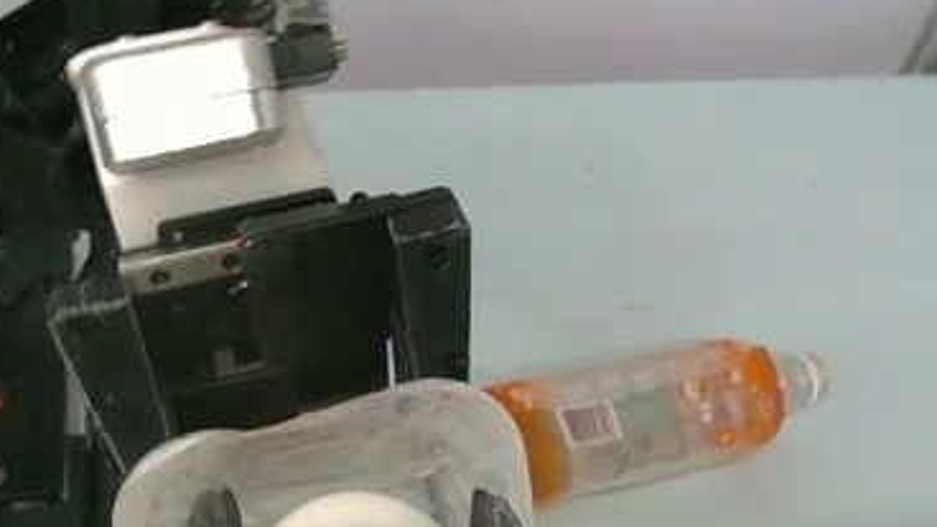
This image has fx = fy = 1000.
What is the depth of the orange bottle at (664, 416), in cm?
54.4
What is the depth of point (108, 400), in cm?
26.8
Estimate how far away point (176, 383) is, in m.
0.279
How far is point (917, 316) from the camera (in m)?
0.665
